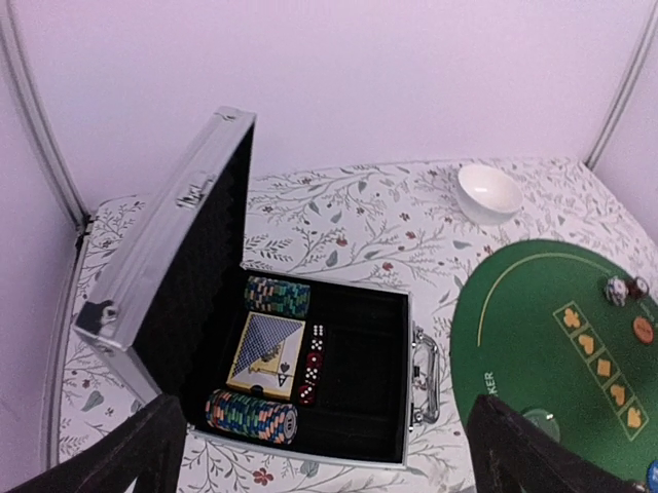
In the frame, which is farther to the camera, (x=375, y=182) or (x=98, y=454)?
(x=375, y=182)

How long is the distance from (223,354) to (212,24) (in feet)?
1.332

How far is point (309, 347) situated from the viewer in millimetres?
361

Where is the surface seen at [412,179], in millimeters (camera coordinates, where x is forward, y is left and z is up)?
(608, -155, 113)

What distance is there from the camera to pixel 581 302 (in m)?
0.438

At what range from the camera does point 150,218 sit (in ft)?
0.567

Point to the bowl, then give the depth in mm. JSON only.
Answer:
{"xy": [490, 191], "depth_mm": 547}

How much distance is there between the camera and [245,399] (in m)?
0.302

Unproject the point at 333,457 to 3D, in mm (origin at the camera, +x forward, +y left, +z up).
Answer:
(275, -7, -193)

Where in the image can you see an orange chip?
(645,329)

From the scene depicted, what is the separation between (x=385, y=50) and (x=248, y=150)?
0.326m

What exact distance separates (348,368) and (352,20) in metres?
0.452

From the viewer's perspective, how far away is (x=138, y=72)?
0.398 m

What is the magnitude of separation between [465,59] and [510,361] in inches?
18.58

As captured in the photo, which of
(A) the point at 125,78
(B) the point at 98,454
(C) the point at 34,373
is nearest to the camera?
(B) the point at 98,454

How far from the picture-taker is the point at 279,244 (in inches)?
19.11

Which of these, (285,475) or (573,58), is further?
(573,58)

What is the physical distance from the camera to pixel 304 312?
0.379m

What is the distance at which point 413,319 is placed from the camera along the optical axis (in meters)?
0.414

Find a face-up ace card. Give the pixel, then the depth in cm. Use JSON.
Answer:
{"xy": [269, 354], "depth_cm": 34.4}
